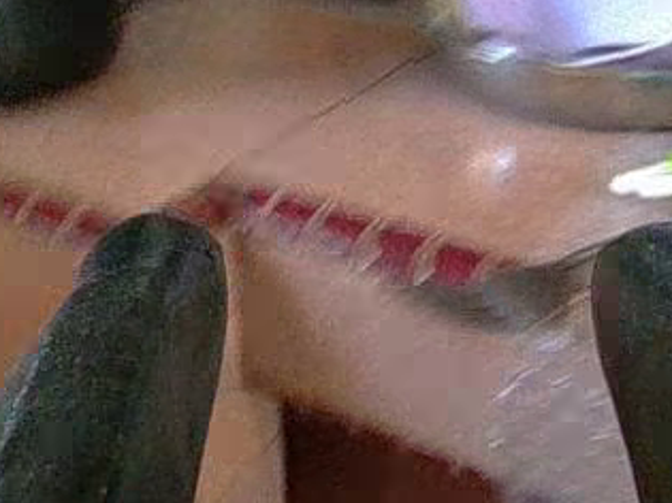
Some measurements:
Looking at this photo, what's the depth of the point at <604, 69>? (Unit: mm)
about 321 millimeters
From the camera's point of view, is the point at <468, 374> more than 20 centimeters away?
yep
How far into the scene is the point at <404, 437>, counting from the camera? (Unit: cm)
about 29.1 centimeters
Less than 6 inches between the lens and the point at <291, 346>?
nope
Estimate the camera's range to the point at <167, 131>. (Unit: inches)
about 13.5 inches
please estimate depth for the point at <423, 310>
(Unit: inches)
about 10.4 inches
